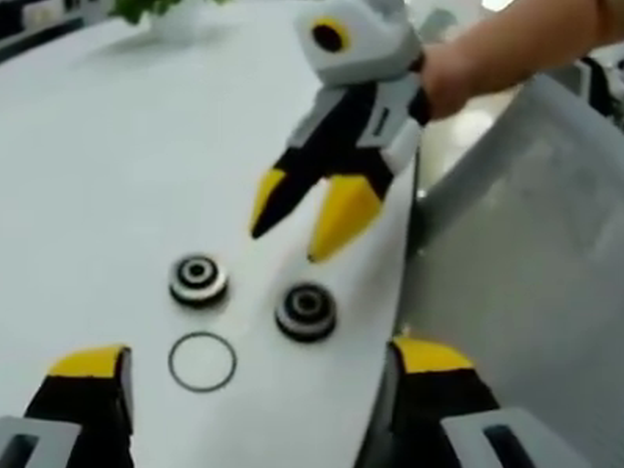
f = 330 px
[INFO] nearer the camera, the spot at [0, 227] or the spot at [162, 75]: the spot at [0, 227]
[INFO] the spot at [439, 270] camera depth: 29.4 cm
[INFO] depth of the spot at [13, 18]: 111.0 cm
[INFO] distance from camera to the spot at [491, 268]: 24.9 cm
[INFO] estimated 3D distance, the spot at [320, 58] to the spot at [13, 18]: 239.5 cm
[INFO] the spot at [50, 271] distance from lens: 21.5 cm
